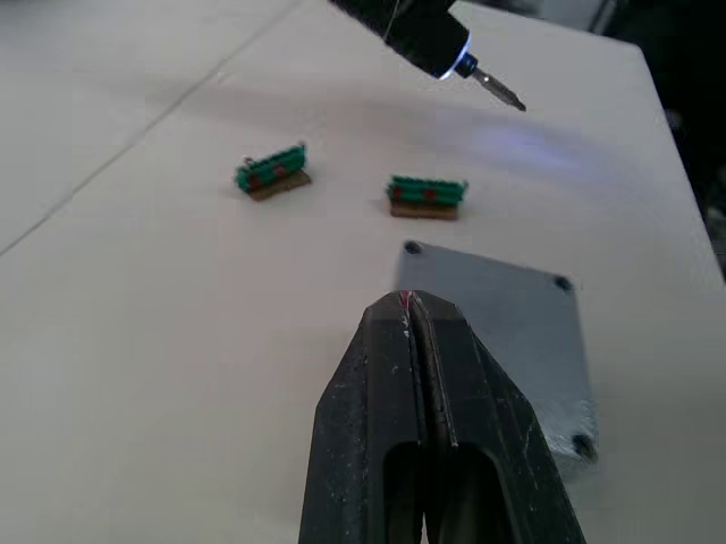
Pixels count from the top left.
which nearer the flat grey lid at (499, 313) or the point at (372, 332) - The point at (372, 332).
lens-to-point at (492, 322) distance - 161 millimeters.
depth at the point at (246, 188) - 250 millimeters.
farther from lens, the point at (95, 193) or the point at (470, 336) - The point at (95, 193).
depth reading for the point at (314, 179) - 269 millimeters.
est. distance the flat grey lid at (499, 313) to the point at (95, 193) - 216 millimeters.
